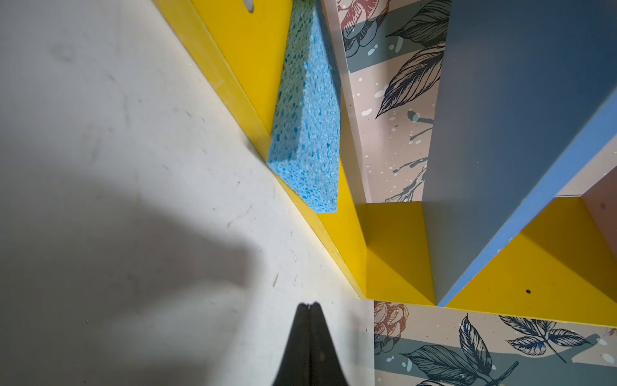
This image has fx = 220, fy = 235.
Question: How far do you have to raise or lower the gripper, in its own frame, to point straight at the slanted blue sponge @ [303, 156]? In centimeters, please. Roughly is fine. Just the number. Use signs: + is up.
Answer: 5

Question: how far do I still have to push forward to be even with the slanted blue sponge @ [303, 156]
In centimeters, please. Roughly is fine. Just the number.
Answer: 4

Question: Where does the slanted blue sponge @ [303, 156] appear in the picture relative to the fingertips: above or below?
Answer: above

